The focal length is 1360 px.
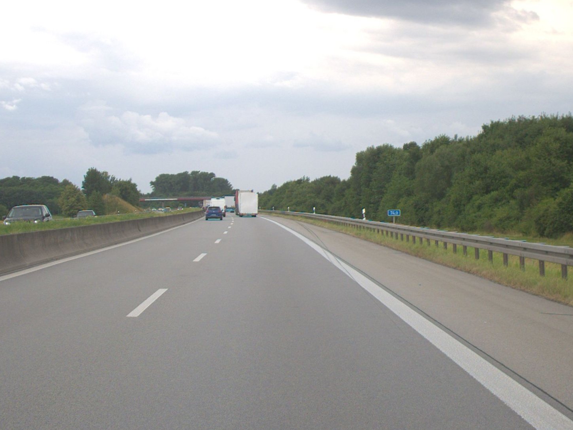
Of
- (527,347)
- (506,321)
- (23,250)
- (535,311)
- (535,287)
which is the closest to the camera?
(527,347)

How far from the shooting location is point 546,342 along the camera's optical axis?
15.0 metres

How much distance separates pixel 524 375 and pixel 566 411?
6.73 feet

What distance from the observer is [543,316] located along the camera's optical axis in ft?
60.8

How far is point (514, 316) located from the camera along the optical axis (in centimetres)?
1857

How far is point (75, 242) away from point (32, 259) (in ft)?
26.5

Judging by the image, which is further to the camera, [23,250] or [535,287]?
[23,250]

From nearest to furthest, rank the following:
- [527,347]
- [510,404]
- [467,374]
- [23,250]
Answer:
[510,404], [467,374], [527,347], [23,250]

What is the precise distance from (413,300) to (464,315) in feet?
9.60

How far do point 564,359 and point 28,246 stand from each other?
21167mm

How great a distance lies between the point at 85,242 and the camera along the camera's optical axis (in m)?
42.4

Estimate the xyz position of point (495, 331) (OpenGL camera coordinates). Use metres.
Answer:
(2.50, -1.39, -16.30)

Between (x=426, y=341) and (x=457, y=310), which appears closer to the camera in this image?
(x=426, y=341)

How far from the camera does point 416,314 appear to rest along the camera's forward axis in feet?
61.9

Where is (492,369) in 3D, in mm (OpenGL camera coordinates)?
(1909, -1423, -12608)

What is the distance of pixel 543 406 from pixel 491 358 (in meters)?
3.24

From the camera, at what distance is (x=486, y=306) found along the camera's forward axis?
67.1 ft

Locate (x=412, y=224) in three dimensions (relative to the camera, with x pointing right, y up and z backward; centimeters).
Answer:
(488, -37, -5261)

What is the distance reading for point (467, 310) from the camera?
19.6 meters

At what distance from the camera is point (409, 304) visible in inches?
814

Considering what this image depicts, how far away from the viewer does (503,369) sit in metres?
12.6

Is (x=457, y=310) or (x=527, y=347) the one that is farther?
(x=457, y=310)

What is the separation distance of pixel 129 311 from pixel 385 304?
395 centimetres
